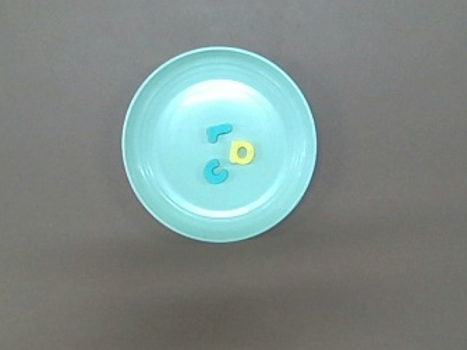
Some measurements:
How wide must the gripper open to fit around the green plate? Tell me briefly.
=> 0.198 metres
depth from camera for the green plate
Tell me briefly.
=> Roughly 0.572 metres.
